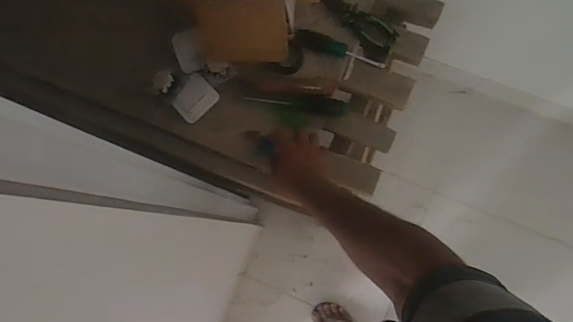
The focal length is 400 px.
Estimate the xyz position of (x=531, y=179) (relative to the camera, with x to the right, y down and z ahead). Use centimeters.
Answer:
(80.8, 6.0, 132.2)

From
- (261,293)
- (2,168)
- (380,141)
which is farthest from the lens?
(261,293)

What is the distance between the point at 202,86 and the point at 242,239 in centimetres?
67.0

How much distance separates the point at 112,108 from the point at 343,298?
2.890 ft

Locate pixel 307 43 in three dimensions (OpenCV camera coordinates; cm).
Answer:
(3.8, -22.1, 75.0)

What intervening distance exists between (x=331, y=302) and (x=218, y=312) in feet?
1.194

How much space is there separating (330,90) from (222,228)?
0.711m

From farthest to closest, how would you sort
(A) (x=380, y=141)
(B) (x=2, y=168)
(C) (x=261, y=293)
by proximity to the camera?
(C) (x=261, y=293) → (A) (x=380, y=141) → (B) (x=2, y=168)

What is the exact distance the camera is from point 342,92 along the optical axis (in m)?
0.764

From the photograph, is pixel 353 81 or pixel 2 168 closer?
pixel 2 168

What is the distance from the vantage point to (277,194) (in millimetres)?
792

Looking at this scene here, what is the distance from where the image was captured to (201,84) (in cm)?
76.8

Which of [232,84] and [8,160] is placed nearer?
[8,160]

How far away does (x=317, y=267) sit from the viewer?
1280 mm

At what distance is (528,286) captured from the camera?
4.461 feet

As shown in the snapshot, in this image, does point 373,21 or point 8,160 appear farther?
point 373,21

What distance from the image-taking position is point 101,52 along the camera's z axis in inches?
30.90

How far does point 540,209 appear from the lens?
1288 millimetres

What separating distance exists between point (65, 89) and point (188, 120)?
23.9cm

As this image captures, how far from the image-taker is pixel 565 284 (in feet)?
4.139

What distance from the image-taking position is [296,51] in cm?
75.3

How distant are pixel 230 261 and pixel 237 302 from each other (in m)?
0.133

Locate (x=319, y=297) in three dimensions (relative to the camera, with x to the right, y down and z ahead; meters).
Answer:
(0.104, 0.432, 1.270)
